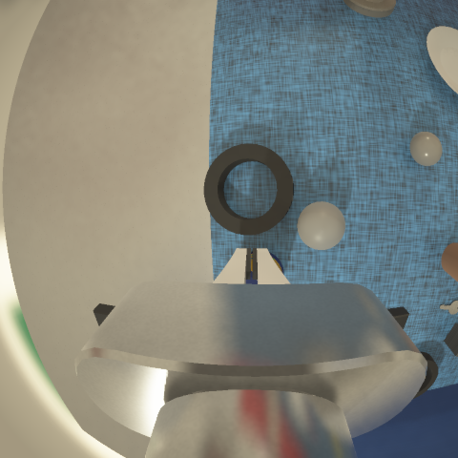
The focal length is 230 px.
gripper nearer the ball at pixel (321, 225) vs the key: The ball.
fingertips → the ball at pixel (426, 148): 240 mm.
L/R of the roll of tape at pixel (219, 178) w.r.t. gripper: Left.
pixel (220, 52) left or right of hand: Left.
pixel (380, 37) horizontal side vs hand: Right.
